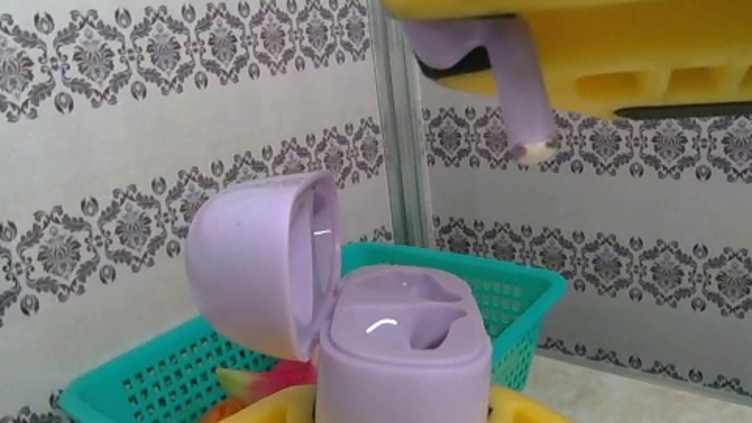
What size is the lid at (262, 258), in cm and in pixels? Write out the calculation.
Real size ≈ 2.1 cm
Edges: (262, 180), (262, 351)
Size in the image = 351 − 180 = 171 px
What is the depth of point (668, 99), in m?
0.097
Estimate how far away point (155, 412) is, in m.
0.492
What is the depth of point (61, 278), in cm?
44.9
